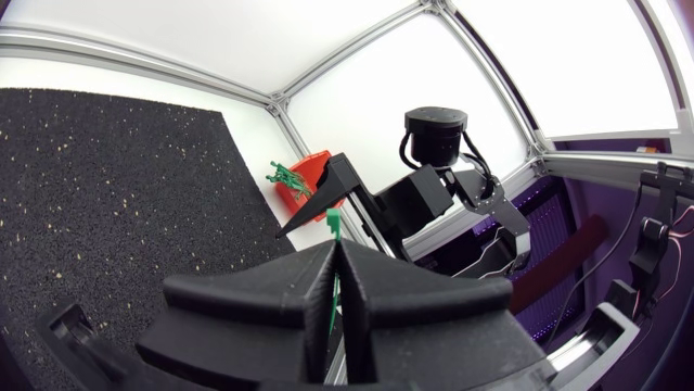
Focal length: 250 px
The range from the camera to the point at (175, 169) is 33 centimetres.
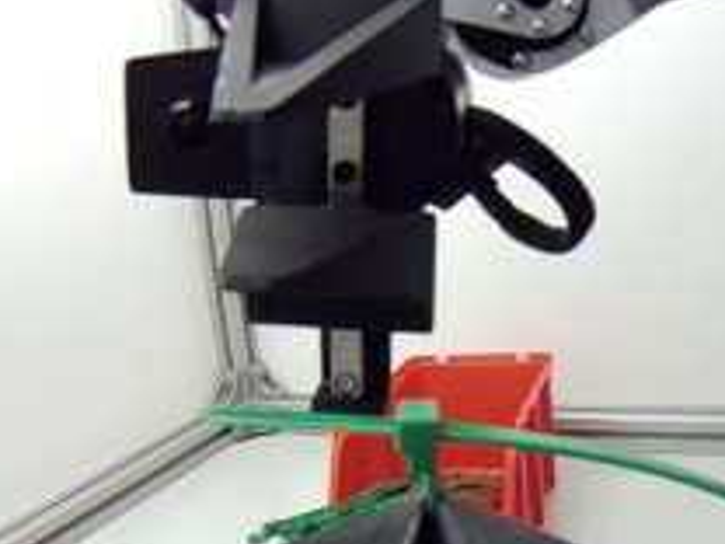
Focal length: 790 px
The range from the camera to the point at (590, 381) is 82 centimetres.
